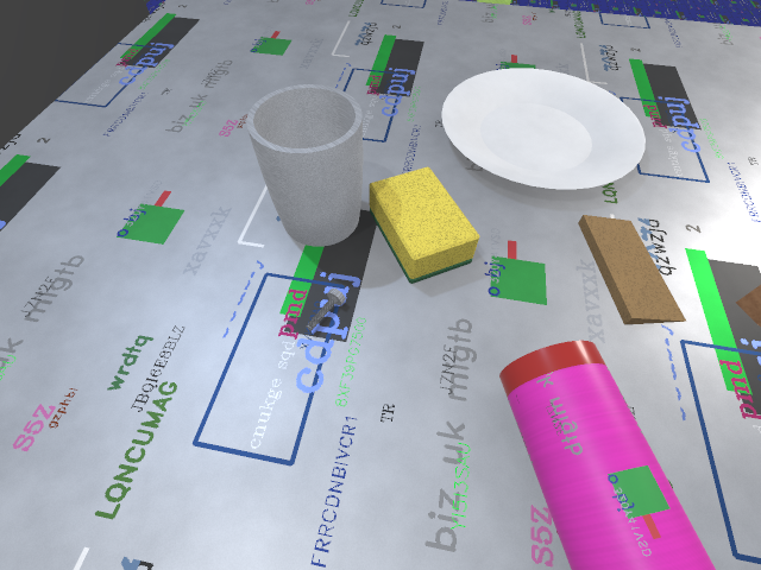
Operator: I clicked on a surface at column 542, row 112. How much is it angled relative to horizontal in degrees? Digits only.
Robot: 0
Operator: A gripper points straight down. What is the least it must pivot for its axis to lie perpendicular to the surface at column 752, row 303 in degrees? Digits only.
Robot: 90
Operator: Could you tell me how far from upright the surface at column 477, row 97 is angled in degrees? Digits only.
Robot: 66
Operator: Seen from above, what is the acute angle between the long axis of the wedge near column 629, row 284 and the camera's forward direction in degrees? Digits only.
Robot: 4
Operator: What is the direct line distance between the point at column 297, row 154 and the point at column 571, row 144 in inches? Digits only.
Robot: 12
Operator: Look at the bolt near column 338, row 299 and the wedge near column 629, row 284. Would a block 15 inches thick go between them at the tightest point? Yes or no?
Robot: no
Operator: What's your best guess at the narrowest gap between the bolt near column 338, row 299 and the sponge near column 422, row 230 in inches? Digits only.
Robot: 2
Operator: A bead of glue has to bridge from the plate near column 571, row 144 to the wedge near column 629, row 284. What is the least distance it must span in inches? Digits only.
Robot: 1
